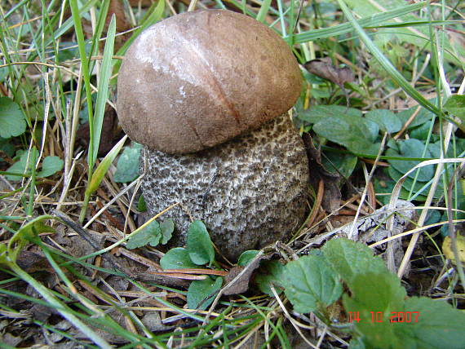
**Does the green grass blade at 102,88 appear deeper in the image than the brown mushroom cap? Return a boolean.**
true

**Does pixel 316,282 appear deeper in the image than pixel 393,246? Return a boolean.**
false

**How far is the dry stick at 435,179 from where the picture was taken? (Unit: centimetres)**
20.9

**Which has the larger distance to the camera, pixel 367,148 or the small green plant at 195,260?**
pixel 367,148

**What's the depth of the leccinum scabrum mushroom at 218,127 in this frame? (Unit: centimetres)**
18.5

